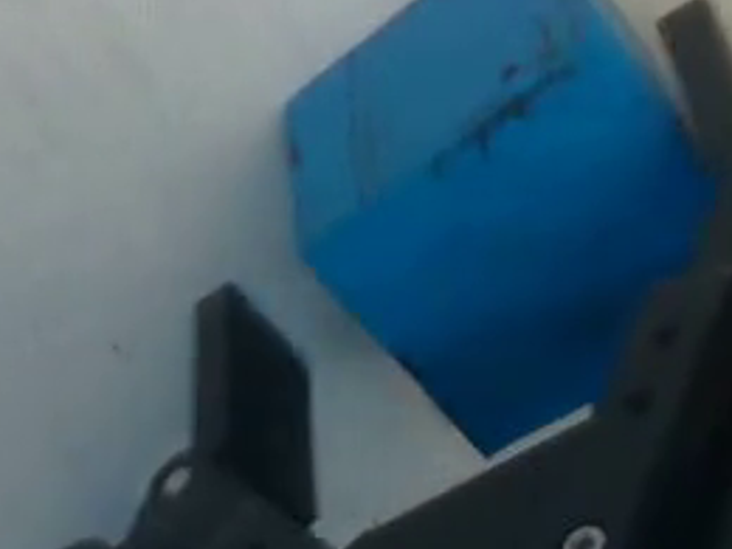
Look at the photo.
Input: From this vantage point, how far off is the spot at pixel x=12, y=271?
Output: About 28.3 centimeters from the camera.
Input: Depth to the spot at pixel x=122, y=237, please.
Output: That's 28.1 centimeters.
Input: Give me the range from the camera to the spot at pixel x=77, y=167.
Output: It's roughly 27.5 centimeters from the lens.
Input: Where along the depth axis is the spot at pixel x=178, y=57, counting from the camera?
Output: About 26.7 centimeters.
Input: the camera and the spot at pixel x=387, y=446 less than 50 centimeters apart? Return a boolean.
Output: true
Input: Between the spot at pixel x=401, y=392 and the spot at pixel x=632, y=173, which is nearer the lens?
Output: It looks like the spot at pixel x=632, y=173 is nearer.
